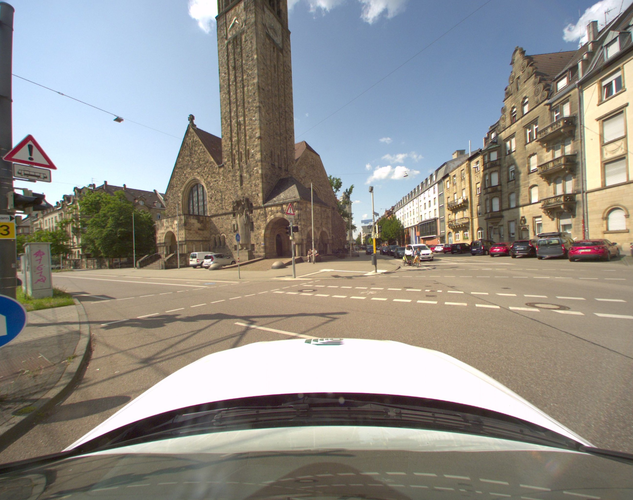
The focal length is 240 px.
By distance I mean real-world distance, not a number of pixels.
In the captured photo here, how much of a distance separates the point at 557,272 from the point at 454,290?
7500 mm

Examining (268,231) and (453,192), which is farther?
(453,192)

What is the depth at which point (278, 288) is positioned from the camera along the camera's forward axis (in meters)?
10.2

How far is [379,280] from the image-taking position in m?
11.9

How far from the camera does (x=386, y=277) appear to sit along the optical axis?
13.2m

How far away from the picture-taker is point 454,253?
3526 cm

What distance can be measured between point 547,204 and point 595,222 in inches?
172

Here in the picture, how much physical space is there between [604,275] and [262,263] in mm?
23597

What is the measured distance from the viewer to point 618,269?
1166 centimetres

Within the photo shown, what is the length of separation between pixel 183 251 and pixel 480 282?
106 feet

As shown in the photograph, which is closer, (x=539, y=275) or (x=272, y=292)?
(x=272, y=292)

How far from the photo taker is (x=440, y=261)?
21.1 m

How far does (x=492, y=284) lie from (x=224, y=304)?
9.74 m

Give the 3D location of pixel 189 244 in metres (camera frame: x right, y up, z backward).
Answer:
(-17.37, 0.48, -31.26)

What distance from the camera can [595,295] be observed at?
21.4ft

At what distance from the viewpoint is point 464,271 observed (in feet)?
44.8

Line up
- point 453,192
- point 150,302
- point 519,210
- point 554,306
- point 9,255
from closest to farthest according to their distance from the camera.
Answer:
point 554,306, point 150,302, point 519,210, point 453,192, point 9,255

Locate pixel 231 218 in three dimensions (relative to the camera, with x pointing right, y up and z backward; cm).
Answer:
(-1169, 389, -3107)

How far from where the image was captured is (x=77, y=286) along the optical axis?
14046 mm

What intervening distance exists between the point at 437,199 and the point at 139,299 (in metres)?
60.0

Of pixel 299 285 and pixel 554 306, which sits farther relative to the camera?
pixel 299 285

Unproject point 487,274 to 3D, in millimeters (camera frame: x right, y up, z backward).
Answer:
(8524, -1288, -12139)

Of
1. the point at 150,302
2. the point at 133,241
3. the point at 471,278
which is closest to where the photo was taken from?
the point at 150,302
